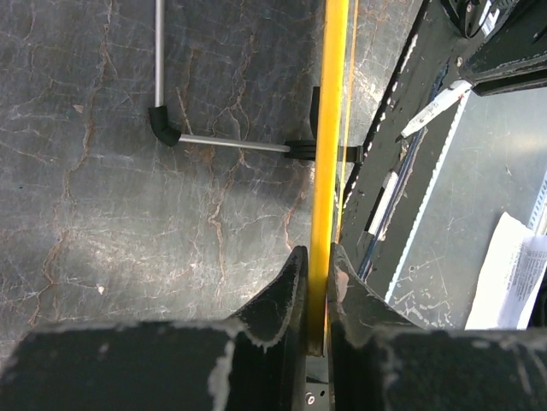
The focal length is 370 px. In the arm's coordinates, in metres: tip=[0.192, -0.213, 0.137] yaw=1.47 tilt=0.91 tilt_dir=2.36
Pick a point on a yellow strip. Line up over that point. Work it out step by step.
Yellow strip: pixel (329, 96)
Spot straight below the gripper: (194, 201)
Error right in the image ≈ -0.025 m, ignoring height (the point only appears right of the landing spot because of the viewpoint)
Error up in the image ≈ 0.057 m
Image right, in the arm's axes = (cos(yaw), sin(yaw)) = (cos(1.47), sin(1.47)) = (0.101, 0.995)
Image up, in the arm's axes = (-sin(yaw), cos(yaw)) = (-0.995, 0.101)
Move = error right × image right + error up × image up = -0.025 × (0.101, 0.995) + 0.057 × (-0.995, 0.101) = (-0.059, -0.019) m
New position = tip + move = (0.192, -0.213) + (-0.059, -0.019) = (0.133, -0.232) m
Distance to move = √((-0.059)² + (-0.019)²) = 0.062 m
Already lined up (within 0.02 m)? 0.062 ≥ 0.02, so no
